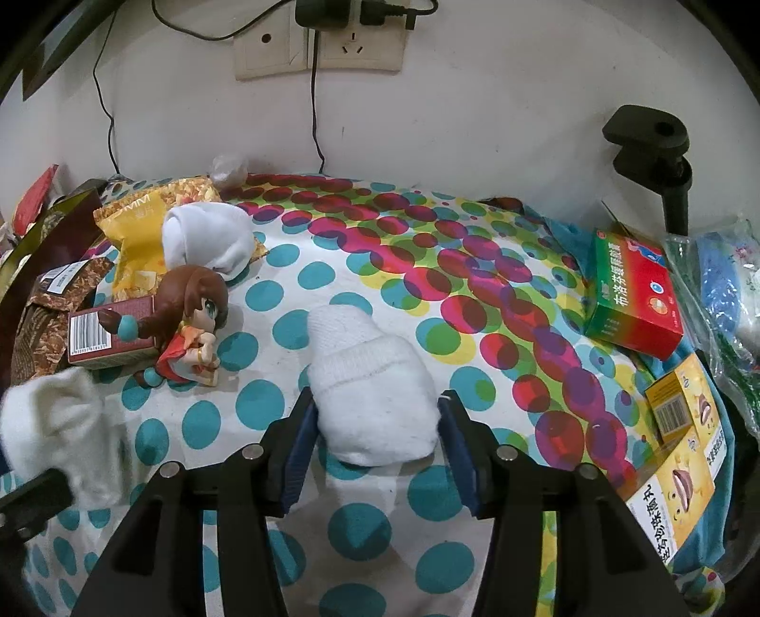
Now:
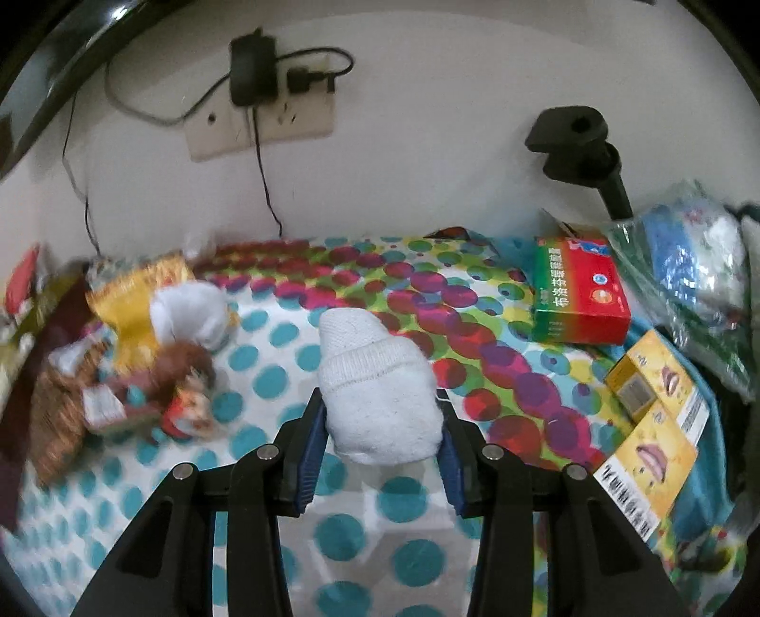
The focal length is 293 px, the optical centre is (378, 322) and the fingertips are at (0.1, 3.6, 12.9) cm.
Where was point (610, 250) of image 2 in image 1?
[666, 262]
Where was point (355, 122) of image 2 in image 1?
[426, 66]
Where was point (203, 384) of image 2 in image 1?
[214, 321]
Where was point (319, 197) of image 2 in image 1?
[373, 137]
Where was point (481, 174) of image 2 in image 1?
[549, 149]
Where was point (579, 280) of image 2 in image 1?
[637, 283]
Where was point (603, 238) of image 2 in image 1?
[658, 247]
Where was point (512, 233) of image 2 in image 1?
[567, 218]
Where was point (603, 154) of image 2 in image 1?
[678, 164]
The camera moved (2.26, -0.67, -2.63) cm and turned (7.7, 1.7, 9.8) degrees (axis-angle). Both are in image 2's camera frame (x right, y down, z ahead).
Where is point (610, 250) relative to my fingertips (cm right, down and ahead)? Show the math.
In image 1: (666, 262)
Lens distortion: too large to triangulate
Estimated depth: about 19.2 cm
Right of the camera: about 20.4 cm
Down from the camera: about -6.3 cm
From the fingertips = (right, down, depth) - fingertips = (20.4, -6.3, 19.2) - (0.1, 3.6, 12.9) = (20.3, -9.9, 6.3) cm
Would the fingertips close on that exact spot? no
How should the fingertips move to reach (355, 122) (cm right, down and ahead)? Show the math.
In image 1: (426, 66)
Lens distortion: too large to triangulate
Estimated depth: about 22.8 cm
Right of the camera: about -2.2 cm
Down from the camera: about -18.9 cm
From the fingertips = (right, down, depth) - fingertips = (-2.2, -18.9, 22.8) - (0.1, 3.6, 12.9) = (-2.3, -22.5, 9.9) cm
Would the fingertips close on that exact spot? no
